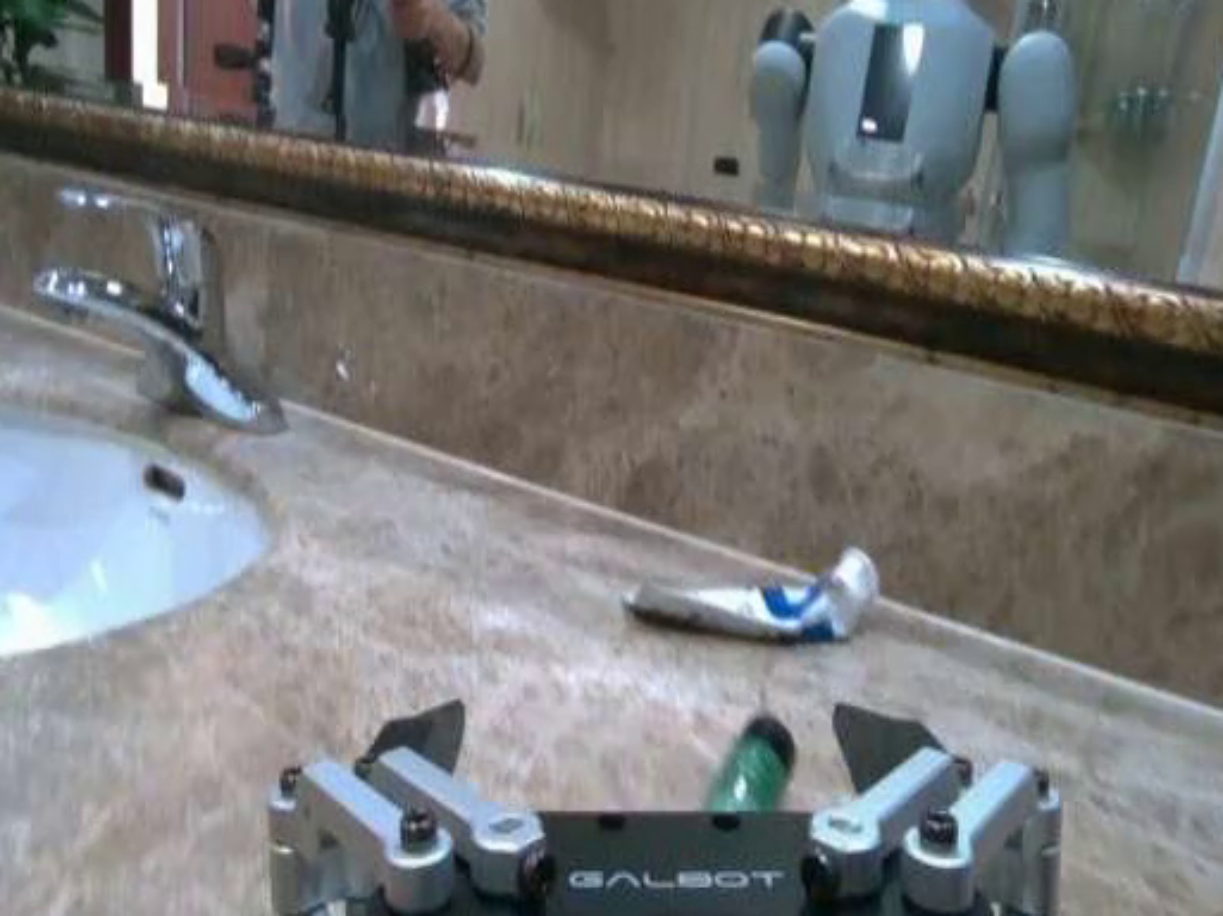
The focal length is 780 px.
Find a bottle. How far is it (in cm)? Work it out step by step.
Position in the image: (759, 766)
Endpoints: (728, 757), (785, 786)
Span in the image = √((785 − 728)² + (786 − 757)²) = 64 px
True span ≈ 2.3 cm
Distance from the camera = focal length × true span / span in the image = 780 × 2.3 / 64 = 28.0 cm
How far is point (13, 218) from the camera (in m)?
0.824
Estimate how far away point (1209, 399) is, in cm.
44.0
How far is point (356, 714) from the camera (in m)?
0.325
